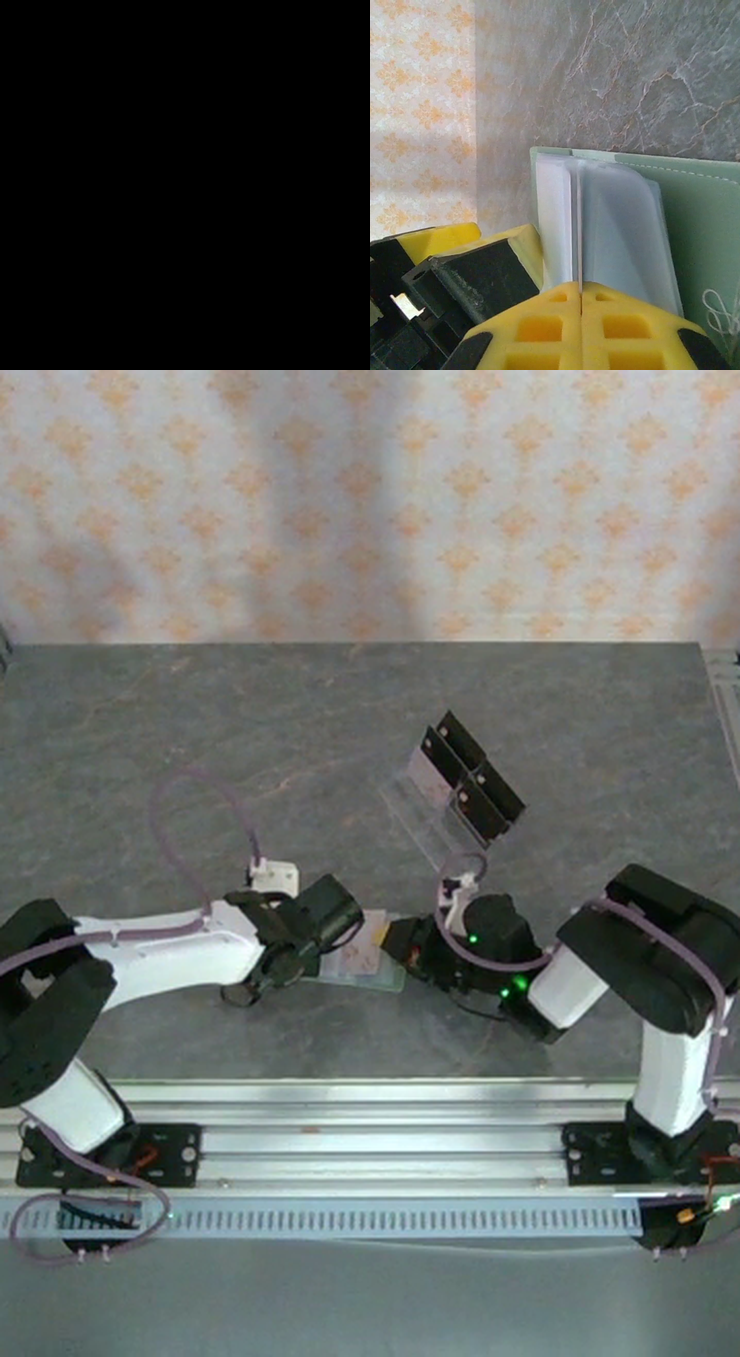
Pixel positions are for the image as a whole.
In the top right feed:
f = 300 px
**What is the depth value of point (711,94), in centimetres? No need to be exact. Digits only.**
7

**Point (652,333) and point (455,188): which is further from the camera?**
point (455,188)

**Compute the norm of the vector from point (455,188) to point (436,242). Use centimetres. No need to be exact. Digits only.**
43

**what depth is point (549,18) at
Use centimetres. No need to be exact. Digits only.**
19

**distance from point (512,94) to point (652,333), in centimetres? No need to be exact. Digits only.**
27

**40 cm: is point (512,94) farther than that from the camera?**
no

